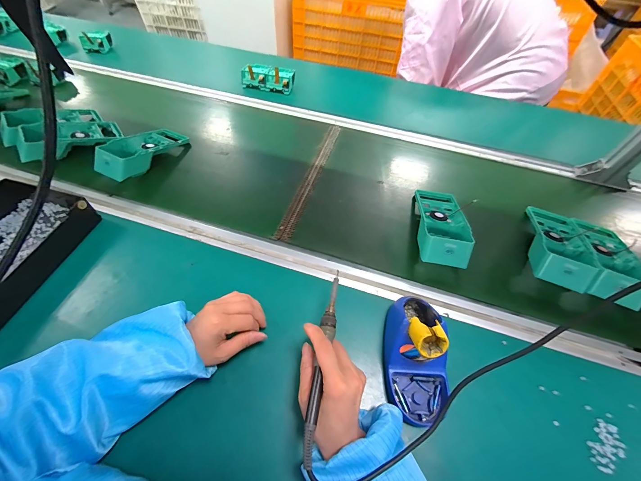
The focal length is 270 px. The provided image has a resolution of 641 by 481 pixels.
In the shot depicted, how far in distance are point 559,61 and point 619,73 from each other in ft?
1.956

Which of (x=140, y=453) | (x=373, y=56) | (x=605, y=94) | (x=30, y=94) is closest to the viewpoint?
(x=140, y=453)

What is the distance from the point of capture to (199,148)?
644mm

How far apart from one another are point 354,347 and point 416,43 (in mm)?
951

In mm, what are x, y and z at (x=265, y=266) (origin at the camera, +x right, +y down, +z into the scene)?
(-94, 44, 465)

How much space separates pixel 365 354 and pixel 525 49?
0.987m

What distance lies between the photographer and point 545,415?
359 millimetres

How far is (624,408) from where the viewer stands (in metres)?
0.363

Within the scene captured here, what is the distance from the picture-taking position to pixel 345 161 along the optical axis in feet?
2.090

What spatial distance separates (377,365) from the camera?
38.3cm

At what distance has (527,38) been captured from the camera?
0.785m

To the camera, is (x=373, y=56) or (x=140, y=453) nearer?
(x=140, y=453)

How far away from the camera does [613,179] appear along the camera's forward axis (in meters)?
0.619

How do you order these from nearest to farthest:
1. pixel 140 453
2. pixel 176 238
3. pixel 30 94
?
pixel 140 453, pixel 176 238, pixel 30 94

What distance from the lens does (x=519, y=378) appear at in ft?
1.264

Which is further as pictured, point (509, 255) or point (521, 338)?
point (509, 255)

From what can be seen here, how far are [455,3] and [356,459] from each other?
3.624 feet

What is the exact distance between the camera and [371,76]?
882 mm

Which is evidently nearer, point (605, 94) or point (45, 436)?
point (45, 436)

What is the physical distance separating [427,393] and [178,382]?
0.316 meters

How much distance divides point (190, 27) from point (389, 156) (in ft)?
5.632

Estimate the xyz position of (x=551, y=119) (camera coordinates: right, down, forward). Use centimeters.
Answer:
(69.6, -36.4, 81.8)

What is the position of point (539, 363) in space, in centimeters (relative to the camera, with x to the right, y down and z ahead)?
(31.5, 17.7, 39.2)
